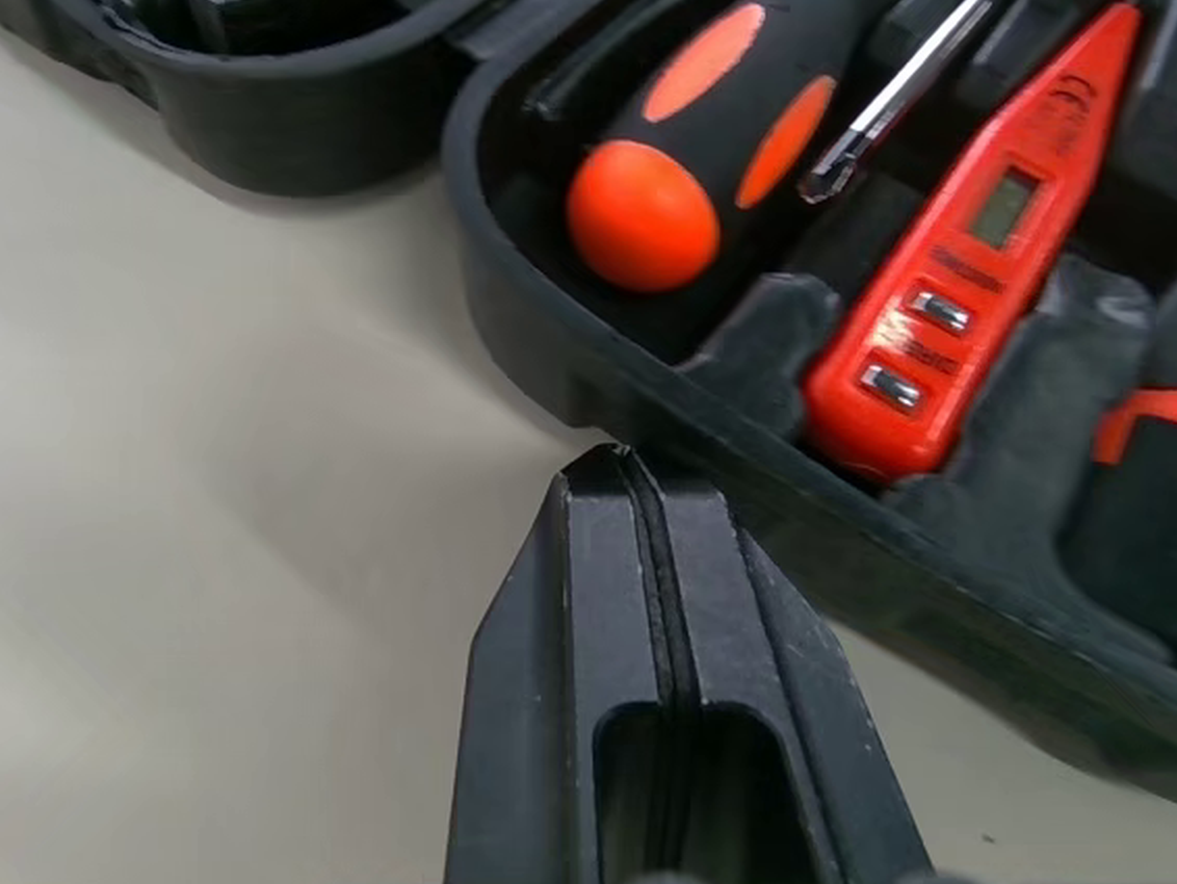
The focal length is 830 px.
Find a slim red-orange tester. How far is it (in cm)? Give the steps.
Position in the image: (961, 275)
Edges: (928, 202), (1047, 270)
Span in the image = sqrt((1047 - 928)^2 + (270 - 202)^2) = 137 px
Physical span: about 1.8 cm
Depth = focal length * physical span / span in the image = 830 * 1.8 / 137 = 10.9 cm
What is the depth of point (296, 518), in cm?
10.4
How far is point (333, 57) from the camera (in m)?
0.105
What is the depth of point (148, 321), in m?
0.115
